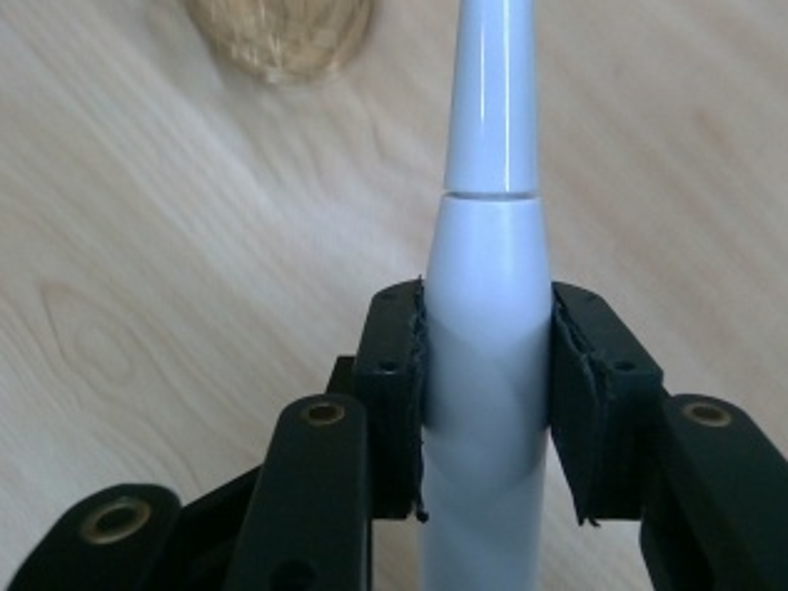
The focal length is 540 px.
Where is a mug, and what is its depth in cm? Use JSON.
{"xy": [288, 31], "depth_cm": 17.9}
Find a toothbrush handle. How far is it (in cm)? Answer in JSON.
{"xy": [485, 320], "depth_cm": 8.7}
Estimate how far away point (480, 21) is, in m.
0.082
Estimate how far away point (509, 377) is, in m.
0.090
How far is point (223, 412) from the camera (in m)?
0.185
